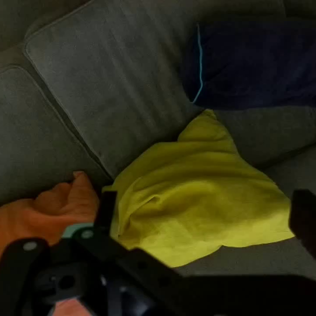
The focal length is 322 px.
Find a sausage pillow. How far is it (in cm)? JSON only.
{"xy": [284, 66], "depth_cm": 62.4}
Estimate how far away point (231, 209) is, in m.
0.643
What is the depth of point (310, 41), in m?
0.615
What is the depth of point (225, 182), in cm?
66.6
